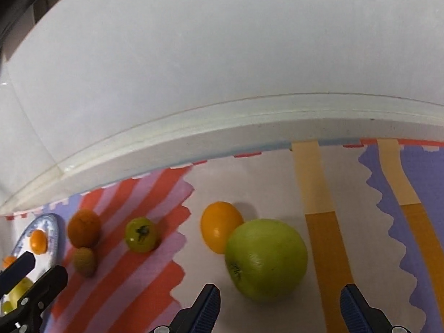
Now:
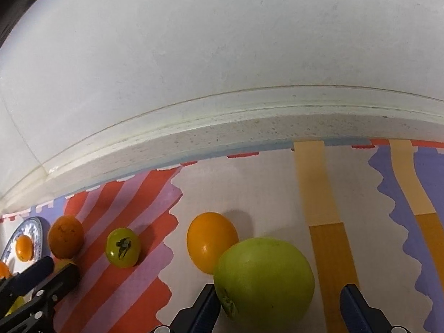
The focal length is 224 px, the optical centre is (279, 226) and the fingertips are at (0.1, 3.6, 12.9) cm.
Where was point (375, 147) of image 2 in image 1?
[364, 146]
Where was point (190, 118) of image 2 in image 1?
[200, 122]
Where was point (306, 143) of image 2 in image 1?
[303, 144]
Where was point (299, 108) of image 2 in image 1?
[297, 113]
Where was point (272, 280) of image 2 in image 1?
[274, 248]
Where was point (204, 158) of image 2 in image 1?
[213, 158]
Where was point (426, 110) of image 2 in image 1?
[412, 112]
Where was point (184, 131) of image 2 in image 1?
[195, 134]
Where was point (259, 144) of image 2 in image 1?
[262, 145]
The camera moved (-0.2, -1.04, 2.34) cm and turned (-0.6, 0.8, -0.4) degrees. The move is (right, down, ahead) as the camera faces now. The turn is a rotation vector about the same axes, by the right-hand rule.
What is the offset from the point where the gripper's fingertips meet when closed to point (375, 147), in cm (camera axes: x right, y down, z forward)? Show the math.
In image 1: (364, 146)
Lens distortion: too large to triangulate
Depth by eye ≈ 17.0 cm
Right of the camera ≈ 8.2 cm
Down from the camera ≈ -6.7 cm
Offset = (right, down, depth) - fingertips = (8.2, -6.7, 17.0) - (0.1, 3.6, 12.9) = (8.1, -10.3, 4.1) cm
If I closed now, would that point be between the fingertips? no
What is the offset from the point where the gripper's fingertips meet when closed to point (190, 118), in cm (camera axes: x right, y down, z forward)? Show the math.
In image 1: (200, 122)
Lens distortion: too large to triangulate
Depth by eye ≈ 15.2 cm
Right of the camera ≈ -7.1 cm
Down from the camera ≈ -8.6 cm
Offset = (right, down, depth) - fingertips = (-7.1, -8.6, 15.2) - (0.1, 3.6, 12.9) = (-7.2, -12.2, 2.3) cm
If I closed now, would that point be between the fingertips? no
